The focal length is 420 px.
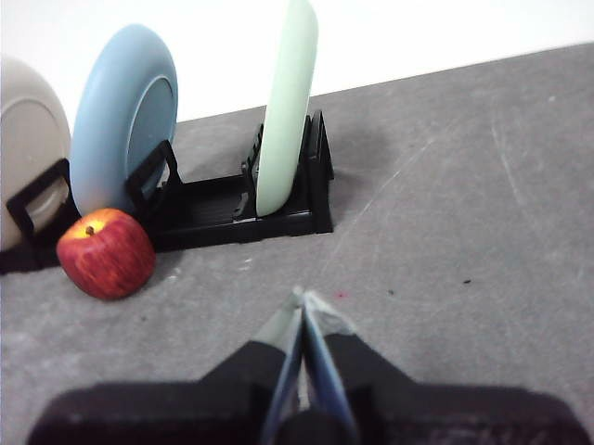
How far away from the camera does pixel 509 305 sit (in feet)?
0.889

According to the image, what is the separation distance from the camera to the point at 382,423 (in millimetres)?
53

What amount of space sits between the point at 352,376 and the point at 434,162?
399 mm

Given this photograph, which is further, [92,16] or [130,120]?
[92,16]

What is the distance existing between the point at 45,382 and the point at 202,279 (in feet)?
0.434

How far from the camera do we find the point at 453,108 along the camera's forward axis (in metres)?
0.562

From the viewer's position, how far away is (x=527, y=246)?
1.022 ft

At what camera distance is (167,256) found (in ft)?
1.329

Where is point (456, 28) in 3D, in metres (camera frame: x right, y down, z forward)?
(0.243, -0.310, 0.674)

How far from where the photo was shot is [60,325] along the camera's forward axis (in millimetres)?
349

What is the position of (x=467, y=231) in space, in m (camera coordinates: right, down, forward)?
(0.133, 0.008, 0.342)

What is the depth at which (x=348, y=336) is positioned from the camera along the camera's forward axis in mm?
99

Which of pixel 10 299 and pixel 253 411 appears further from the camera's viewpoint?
pixel 10 299

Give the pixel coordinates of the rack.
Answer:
[233, 209]

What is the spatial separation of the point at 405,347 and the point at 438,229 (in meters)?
0.126

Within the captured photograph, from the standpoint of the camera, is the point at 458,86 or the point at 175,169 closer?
the point at 175,169

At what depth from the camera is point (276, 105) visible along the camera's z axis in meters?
0.300

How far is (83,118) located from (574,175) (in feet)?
1.350
